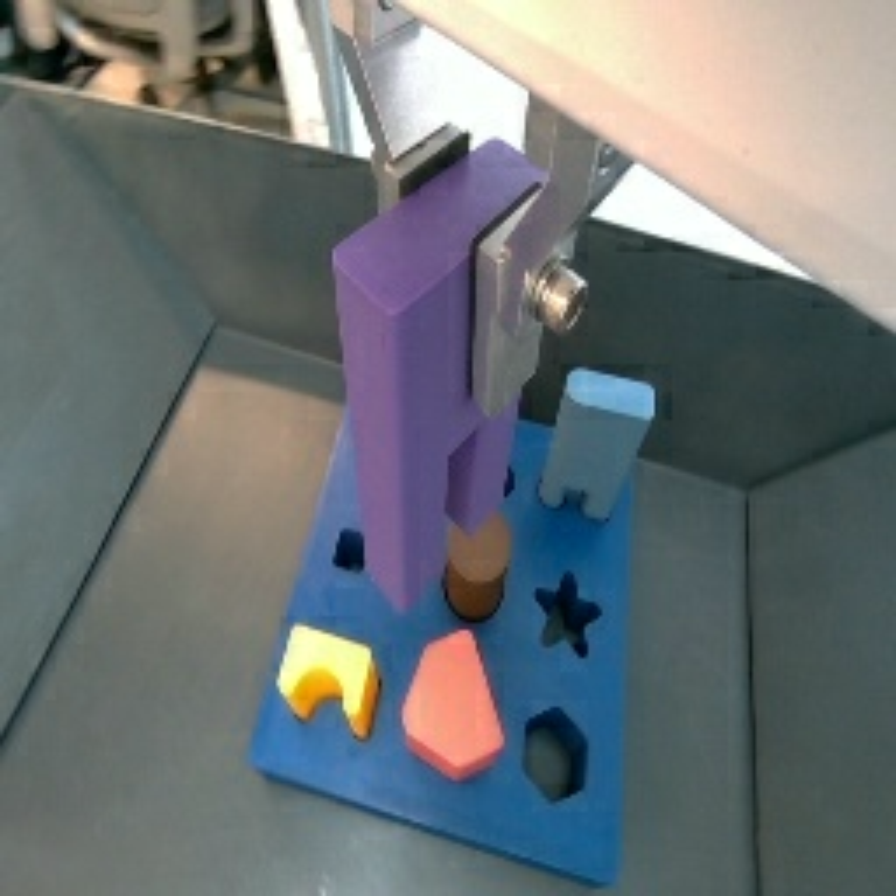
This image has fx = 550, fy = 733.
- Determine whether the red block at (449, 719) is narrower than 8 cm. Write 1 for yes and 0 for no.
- 1
